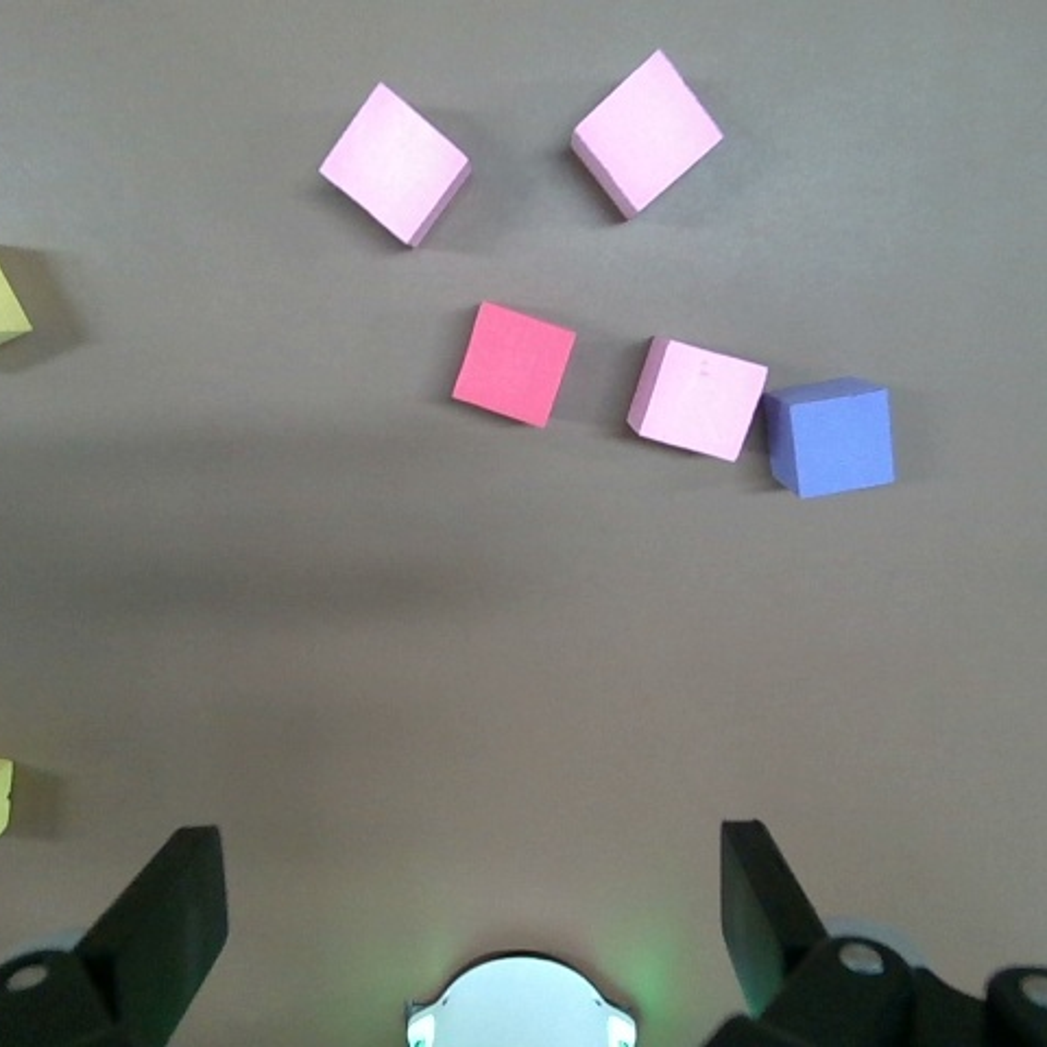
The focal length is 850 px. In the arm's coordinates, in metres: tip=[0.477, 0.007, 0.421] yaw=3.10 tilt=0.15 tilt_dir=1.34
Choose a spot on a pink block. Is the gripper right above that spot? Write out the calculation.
Pink block: pixel (518, 354)
Spot straight below the gripper: (525, 454)
Offset right in the picture ~ -0.003 m
Offset up in the picture ~ 0.070 m
Picture right, in the arm's axes = (cos(yaw), sin(yaw)) = (cos(3.10), sin(3.10)) = (-0.999, 0.042)
Picture up, in the arm's axes = (-sin(yaw), cos(yaw)) = (-0.042, -0.999)
Move = offset right * picture right + offset up * picture up = -0.003 * (-0.999, 0.042) + 0.070 * (-0.042, -0.999) = (0.000, -0.070) m
New position = tip + move = (0.477, 0.007) + (0.000, -0.070) = (0.477, -0.063) m
Length of the move = sqrt(0.000**2 + (-0.070)**2) = 0.070 m
Lined up (within 0.02 m)? 0.070 >= 0.02, so no
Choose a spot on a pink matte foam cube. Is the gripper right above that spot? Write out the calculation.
Pink matte foam cube: pixel (391, 162)
Spot straight below the gripper: (525, 454)
Offset right in the picture ~ -0.072 m
Offset up in the picture ~ 0.178 m
Picture right, in the arm's axes = (cos(yaw), sin(yaw)) = (cos(3.10), sin(3.10)) = (-0.999, 0.042)
Picture up, in the arm's axes = (-sin(yaw), cos(yaw)) = (-0.042, -0.999)
Move = offset right * picture right + offset up * picture up = -0.072 * (-0.999, 0.042) + 0.178 * (-0.042, -0.999) = (0.064, -0.181) m
New position = tip + move = (0.477, 0.007) + (0.064, -0.181) = (0.541, -0.174) m
Length of the move = sqrt(0.064**2 + (-0.181)**2) = 0.192 m
Lined up (within 0.02 m)? 0.192 >= 0.02, so no
